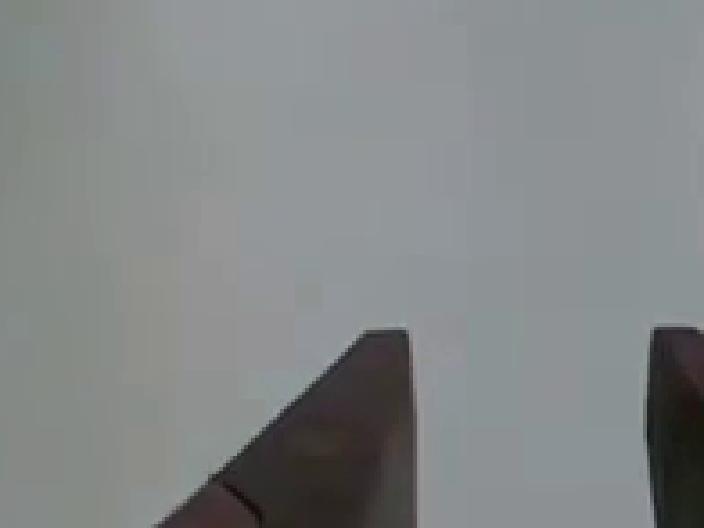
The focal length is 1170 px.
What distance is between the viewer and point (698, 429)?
8.8 cm

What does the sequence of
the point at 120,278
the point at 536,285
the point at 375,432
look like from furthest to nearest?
the point at 536,285
the point at 120,278
the point at 375,432

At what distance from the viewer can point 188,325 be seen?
0.621 feet

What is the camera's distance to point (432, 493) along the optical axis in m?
0.187

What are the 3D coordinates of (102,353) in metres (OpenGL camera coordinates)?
(-0.038, -0.014, -0.183)

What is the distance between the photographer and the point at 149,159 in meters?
0.202

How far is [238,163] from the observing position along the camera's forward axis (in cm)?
20.7

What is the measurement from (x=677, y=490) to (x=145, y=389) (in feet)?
0.343

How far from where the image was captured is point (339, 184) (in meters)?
0.211

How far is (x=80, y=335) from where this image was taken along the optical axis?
18.3 cm

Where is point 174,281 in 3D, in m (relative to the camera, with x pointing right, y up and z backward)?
(-0.029, -0.003, -0.192)

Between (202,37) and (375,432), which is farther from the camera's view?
(202,37)

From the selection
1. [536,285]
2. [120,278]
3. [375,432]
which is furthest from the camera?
[536,285]

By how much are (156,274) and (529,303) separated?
6.7cm

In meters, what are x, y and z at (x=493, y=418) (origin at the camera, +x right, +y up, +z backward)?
(0.024, -0.026, -0.197)

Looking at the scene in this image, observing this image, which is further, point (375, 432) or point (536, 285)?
point (536, 285)

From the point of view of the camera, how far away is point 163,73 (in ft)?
0.696

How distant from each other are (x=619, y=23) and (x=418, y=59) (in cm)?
5.3

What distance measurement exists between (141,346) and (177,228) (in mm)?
23

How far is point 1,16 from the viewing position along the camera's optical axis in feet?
0.682

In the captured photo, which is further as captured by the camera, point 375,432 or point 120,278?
point 120,278

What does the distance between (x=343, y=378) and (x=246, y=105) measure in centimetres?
12.6

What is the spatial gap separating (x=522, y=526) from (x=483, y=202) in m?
0.061
